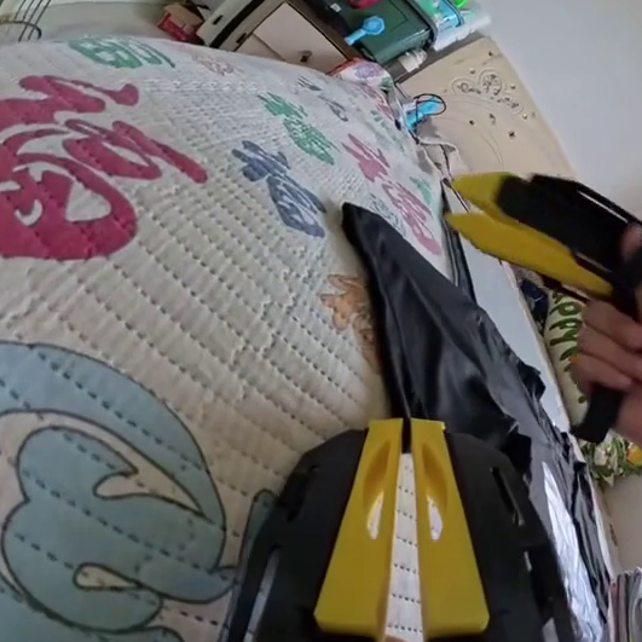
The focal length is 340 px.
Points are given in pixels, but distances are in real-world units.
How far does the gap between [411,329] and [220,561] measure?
25.6 cm

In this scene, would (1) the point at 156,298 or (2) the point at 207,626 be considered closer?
(2) the point at 207,626

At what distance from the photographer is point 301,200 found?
0.32 m

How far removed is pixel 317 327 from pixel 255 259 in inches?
2.36

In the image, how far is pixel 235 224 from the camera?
0.23 meters

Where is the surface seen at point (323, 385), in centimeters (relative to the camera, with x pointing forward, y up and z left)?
(20.5, -3.8, -0.1)

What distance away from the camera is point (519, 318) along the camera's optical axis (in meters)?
1.06

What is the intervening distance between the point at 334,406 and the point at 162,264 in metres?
0.12

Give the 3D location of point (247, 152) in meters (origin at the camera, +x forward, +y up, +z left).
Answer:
(0.293, 0.148, 0.069)

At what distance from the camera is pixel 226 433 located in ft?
0.47

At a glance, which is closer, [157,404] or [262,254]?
[157,404]

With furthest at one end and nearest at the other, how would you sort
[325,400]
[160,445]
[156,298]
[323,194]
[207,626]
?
[323,194], [325,400], [156,298], [160,445], [207,626]

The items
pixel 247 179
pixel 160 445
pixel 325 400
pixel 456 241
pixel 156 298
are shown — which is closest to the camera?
pixel 160 445

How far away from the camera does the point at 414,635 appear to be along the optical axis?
0.414 feet

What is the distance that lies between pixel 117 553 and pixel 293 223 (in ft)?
0.83

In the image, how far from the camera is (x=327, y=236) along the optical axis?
316 millimetres

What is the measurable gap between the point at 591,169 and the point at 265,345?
278.4cm

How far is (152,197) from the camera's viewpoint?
7.36 inches

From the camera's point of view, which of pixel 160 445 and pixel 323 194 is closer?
pixel 160 445

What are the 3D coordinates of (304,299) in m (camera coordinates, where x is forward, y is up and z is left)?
(0.239, 0.015, 0.012)

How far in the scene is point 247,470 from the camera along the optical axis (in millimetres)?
139

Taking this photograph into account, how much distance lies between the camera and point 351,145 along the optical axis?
580 millimetres

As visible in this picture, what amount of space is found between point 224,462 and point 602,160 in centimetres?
288.9
